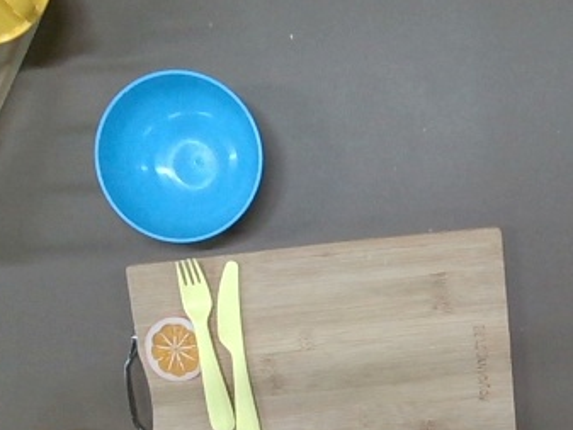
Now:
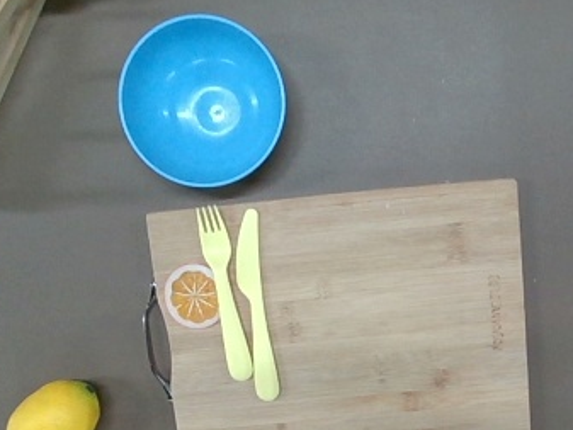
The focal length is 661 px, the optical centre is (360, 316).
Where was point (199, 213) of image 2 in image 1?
[179, 266]
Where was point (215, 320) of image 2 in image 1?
[196, 373]
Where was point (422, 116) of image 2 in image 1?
[404, 165]
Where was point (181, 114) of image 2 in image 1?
[159, 169]
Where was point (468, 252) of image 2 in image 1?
[452, 302]
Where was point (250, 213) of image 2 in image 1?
[231, 265]
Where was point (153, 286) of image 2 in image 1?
[134, 339]
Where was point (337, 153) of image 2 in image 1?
[318, 203]
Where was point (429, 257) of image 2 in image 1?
[412, 308]
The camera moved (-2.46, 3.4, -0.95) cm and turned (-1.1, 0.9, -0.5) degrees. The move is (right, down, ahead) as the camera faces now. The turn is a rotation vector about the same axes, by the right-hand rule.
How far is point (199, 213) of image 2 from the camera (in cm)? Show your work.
In image 1: (179, 266)
Lens distortion: small
With the camera's turn undone = (179, 266) rotated by (1.1, -0.9, 0.5) degrees = (168, 251)
Disparity in y = 251 - 213 = 38 px
Pixels from centre = 251 - 316 = -65 px
Depth = (focal length * move down - pixels from centre * move ahead) / disparity = (661 * 3.4 - (-65) * (-0.95)) / 38 = (2247.4 - 61.75) / 38 = 2185.65 / 38 = 57.5 cm
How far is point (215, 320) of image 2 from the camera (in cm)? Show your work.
In image 1: (196, 373)
Lens distortion: small
With the camera's turn undone = (196, 373) rotated by (1.1, -0.9, 0.5) degrees = (185, 359)
Disparity in y = 359 - 320 = 39 px
Pixels from centre = 359 - 316 = 43 px
Depth = (focal length * move down - pixels from centre * move ahead) / disparity = (661 * 3.4 - 43 * (-0.95)) / 39 = (2247.4 - (-40.85)) / 39 = 2288.25 / 39 = 58.7 cm
